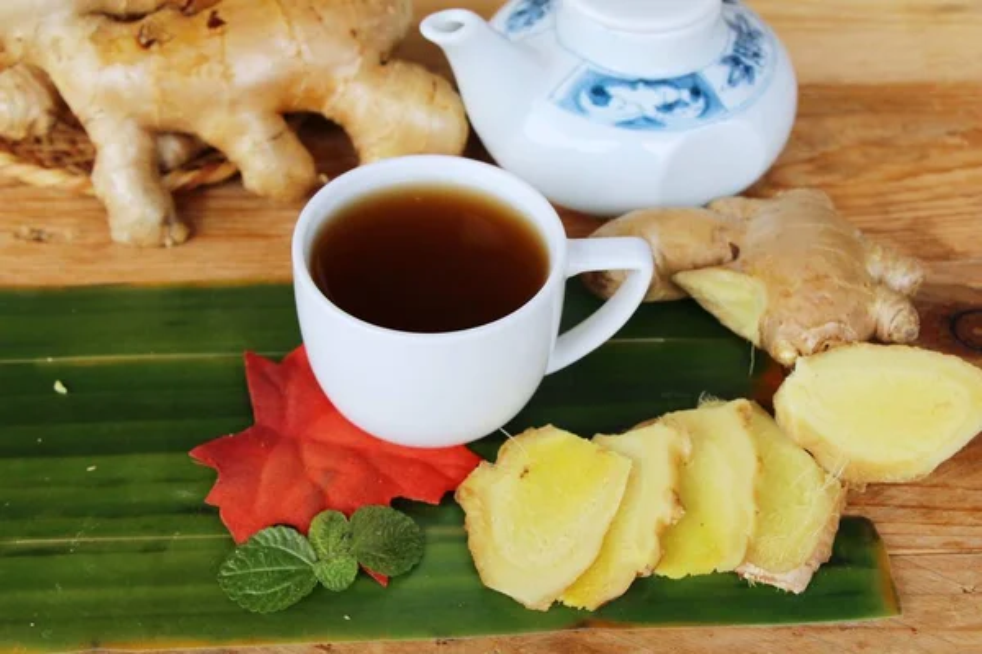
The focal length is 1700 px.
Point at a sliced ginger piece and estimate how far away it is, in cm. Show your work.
Location: (789, 510)
Opposite edges: (770, 416), (794, 592)
Apparent span = √((794 - 770)² + (592 - 416)²) = 178 px
Actual span ≈ 4.7 cm
Depth = focal length · actual span / apparent span = 1700 · 4.7 / 178 = 44.9 cm
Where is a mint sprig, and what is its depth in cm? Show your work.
Location: (319, 556)
Opposite edges: (218, 582), (421, 530)
Apparent span = √((421 - 218)² + (582 - 530)²) = 210 px
Actual span ≈ 5.5 cm
Depth = focal length · actual span / apparent span = 1700 · 5.5 / 210 = 44.5 cm
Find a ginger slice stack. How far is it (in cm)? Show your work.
Location: (647, 507)
Opposite edges: (467, 524), (840, 488)
Apparent span = √((840 - 467)² + (524 - 488)²) = 375 px
Actual span ≈ 9.8 cm
Depth = focal length · actual span / apparent span = 1700 · 9.8 / 375 = 44.4 cm
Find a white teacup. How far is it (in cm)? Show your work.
Location: (460, 358)
Opposite edges: (310, 355), (650, 270)
Apparent span = √((650 - 310)² + (355 - 270)²) = 350 px
Actual span ≈ 9.1 cm
Depth = focal length · actual span / apparent span = 1700 · 9.1 / 350 = 44.2 cm
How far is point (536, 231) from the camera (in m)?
0.448
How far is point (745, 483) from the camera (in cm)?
44.2
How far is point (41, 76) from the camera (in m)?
0.523
